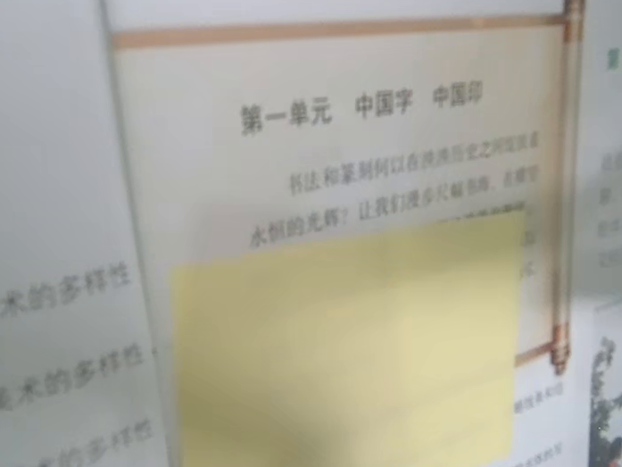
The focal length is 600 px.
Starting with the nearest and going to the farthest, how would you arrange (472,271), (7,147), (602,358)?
(7,147), (472,271), (602,358)

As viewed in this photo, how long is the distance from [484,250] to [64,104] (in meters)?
0.079

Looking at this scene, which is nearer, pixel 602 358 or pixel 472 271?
pixel 472 271

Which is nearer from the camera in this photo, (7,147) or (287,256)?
(7,147)

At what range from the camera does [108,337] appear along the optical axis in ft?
0.273

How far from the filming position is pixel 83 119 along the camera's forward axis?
7.8cm

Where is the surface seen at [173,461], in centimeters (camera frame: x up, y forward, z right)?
(-3.3, 9.1, -2.2)

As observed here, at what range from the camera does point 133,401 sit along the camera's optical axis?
0.283ft

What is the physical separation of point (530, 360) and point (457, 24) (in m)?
0.067

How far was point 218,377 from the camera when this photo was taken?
0.304ft

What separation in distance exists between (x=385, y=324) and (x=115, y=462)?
0.165 feet

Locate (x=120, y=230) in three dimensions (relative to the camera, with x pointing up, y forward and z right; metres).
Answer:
(0.000, 0.082, -0.027)

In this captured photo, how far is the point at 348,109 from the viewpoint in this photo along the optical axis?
9.8 centimetres

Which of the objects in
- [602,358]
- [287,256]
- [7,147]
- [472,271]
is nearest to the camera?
[7,147]

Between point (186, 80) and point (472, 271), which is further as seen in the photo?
point (472, 271)

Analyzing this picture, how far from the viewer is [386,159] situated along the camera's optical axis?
0.103 metres

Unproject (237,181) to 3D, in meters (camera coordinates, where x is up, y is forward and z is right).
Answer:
(0.007, 0.090, -0.011)

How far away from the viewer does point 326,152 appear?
0.097 m

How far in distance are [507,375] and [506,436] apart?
1.3 cm

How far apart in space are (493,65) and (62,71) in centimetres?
7.5

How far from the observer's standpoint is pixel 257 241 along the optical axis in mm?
93

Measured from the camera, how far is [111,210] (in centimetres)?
8.2

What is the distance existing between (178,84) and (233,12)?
0.041 feet
